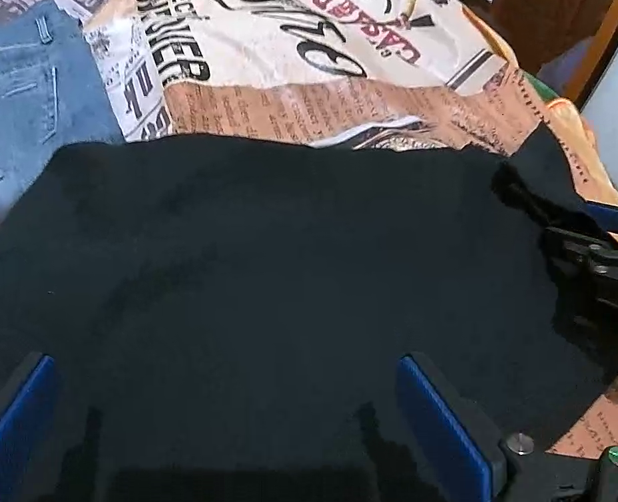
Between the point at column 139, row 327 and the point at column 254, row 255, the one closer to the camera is the point at column 139, row 327.
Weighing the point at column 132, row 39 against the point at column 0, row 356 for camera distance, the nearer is the point at column 0, row 356.
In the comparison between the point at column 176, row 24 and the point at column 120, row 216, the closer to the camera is the point at column 120, row 216.
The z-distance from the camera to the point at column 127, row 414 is 13.5 centimetres.
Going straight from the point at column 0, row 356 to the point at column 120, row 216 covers 9.1 centimetres.
